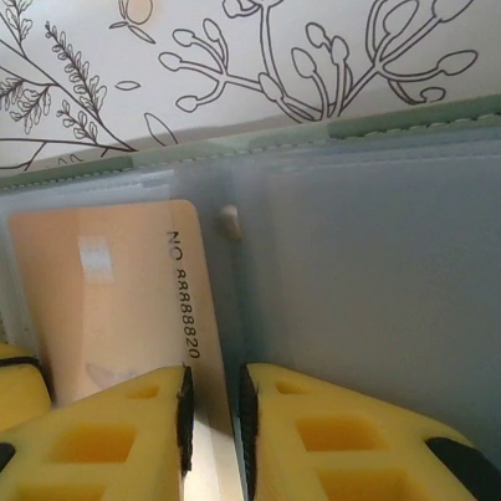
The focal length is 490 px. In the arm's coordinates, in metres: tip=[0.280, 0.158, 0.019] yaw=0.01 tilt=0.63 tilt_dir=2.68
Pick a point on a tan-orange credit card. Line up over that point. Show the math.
Tan-orange credit card: pixel (113, 276)
Where the gripper would land: (218, 387)
Offset right in the picture ≈ -0.023 m
Offset up in the picture ≈ 0.019 m
Picture right, in the arm's axes = (cos(yaw), sin(yaw)) = (cos(0.01), sin(0.01)) = (1.000, 0.010)
Picture up, in the arm's axes = (-sin(yaw), cos(yaw)) = (-0.010, 1.000)
Move = offset right × picture right + offset up × picture up = -0.023 × (1.000, 0.010) + 0.019 × (-0.010, 1.000) = (-0.023, 0.019) m
Goal = tip + move = (0.280, 0.158) + (-0.023, 0.019) = (0.257, 0.177) m
Length of the move = √((-0.023)² + 0.019²) = 0.030 m
Already lined up (within 0.02 m)? 0.030 ≥ 0.02, so no
